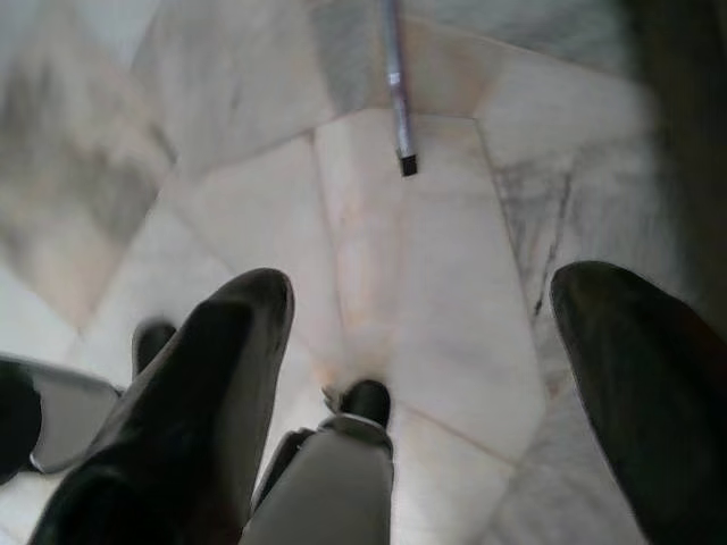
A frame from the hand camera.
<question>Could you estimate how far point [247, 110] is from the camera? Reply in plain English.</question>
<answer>Somewhere near 0.666 metres.</answer>
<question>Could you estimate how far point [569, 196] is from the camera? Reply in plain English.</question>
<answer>Somewhere near 0.629 metres.</answer>
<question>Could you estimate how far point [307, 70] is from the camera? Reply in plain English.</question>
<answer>Somewhere near 0.661 metres.</answer>
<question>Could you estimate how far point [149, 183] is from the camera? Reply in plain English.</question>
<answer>Somewhere near 0.671 metres.</answer>
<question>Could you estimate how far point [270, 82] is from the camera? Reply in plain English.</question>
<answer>Somewhere near 0.666 metres.</answer>
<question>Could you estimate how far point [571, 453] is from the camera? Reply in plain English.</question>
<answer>Somewhere near 0.611 metres.</answer>
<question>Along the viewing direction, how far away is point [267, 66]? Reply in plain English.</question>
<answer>Maybe 0.668 metres.</answer>
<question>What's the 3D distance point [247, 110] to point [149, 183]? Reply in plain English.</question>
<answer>That's roughly 0.179 metres.</answer>
